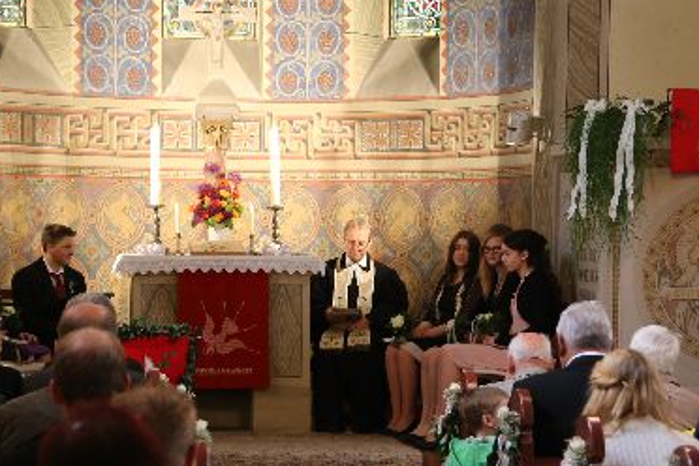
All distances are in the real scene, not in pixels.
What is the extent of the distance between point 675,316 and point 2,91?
5719 millimetres

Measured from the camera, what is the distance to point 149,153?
14.2 meters

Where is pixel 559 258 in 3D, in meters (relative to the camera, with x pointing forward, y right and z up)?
(12.19, 1.44, -0.17)

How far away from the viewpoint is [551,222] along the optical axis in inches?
488

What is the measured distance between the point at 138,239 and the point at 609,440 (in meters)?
8.78

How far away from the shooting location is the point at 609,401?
577 cm

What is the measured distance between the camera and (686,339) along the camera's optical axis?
10947 mm

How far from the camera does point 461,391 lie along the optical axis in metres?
7.65

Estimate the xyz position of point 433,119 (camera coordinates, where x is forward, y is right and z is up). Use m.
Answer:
(14.14, 0.66, 0.90)

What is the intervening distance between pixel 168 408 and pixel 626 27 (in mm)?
8483

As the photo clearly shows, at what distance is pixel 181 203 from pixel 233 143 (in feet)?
2.14

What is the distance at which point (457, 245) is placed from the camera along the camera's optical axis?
1277cm

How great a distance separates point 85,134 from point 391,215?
2517 mm

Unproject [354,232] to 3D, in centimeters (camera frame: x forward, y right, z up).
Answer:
(1296, 3, 1)

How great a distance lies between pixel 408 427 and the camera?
12.1 m

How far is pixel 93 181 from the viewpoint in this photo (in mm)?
14037

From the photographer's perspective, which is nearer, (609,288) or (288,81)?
(609,288)

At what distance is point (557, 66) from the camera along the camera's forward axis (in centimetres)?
1237

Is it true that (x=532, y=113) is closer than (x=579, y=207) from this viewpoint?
No

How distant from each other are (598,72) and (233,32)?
11.5 ft

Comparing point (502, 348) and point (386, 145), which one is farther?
point (386, 145)
